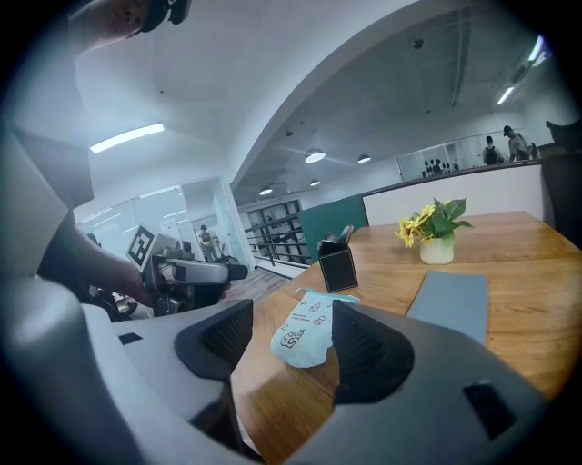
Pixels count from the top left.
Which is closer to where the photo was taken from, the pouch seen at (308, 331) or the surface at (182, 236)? The pouch seen at (308, 331)
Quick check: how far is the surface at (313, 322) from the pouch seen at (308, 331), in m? 0.021 m
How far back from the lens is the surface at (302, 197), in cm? 535.2 cm
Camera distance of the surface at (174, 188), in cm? 214.5 cm
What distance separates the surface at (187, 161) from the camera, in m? 2.239 m
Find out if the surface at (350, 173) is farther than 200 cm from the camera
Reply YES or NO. YES
